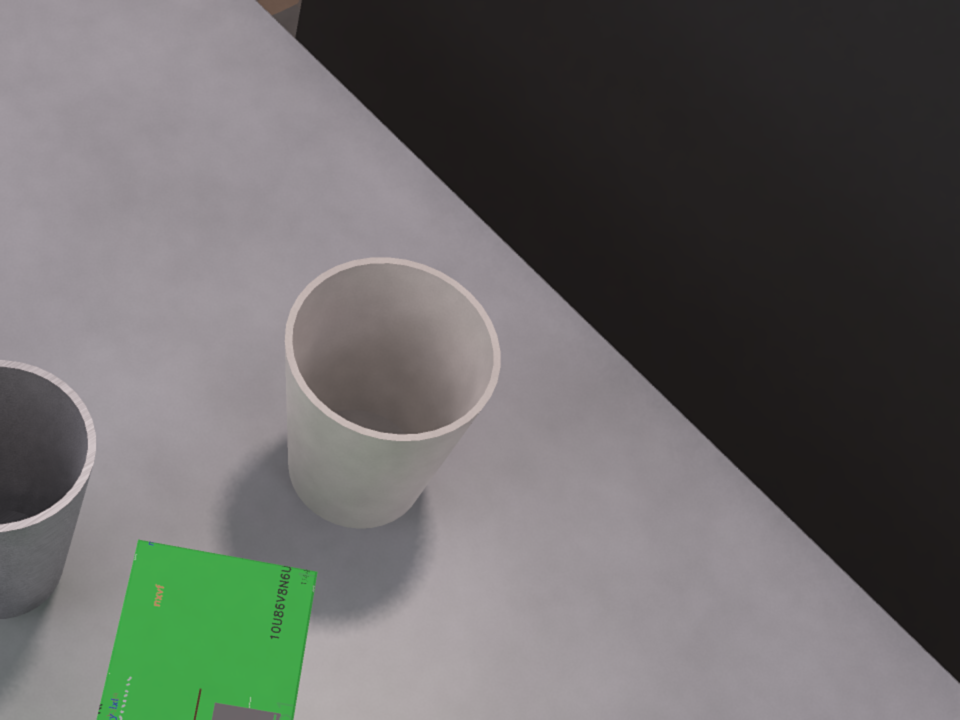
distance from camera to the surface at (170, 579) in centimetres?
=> 54.5
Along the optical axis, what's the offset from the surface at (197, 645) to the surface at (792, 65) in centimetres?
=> 32.0
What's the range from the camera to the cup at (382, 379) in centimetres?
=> 77.1
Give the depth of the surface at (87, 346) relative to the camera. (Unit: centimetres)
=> 78.1
